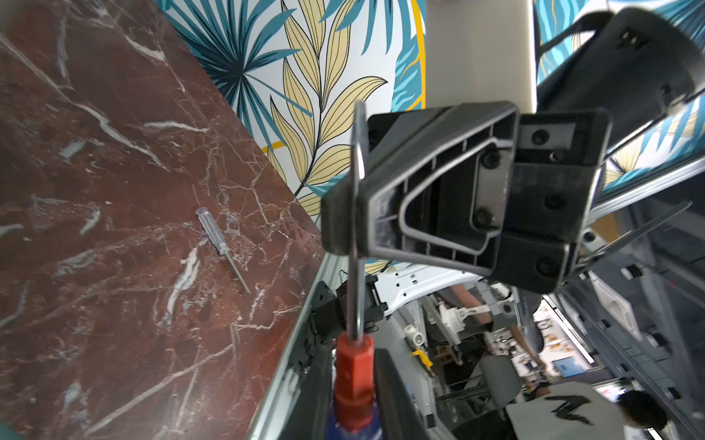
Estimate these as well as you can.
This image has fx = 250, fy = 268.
At what distance from the camera does the surface at [206, 382] appear, in centimetres?
Answer:
28.7
Estimate the distance from the camera to the surface at [88, 62]. In centimetres, please.
Answer:
34.0
What distance separates the surface at [206, 382] from the surface at [88, 62], in centimetres?
Answer:
43.1
From where this photo was taken, how far away is the surface at [294, 40], in centimetres?
Answer:
57.5
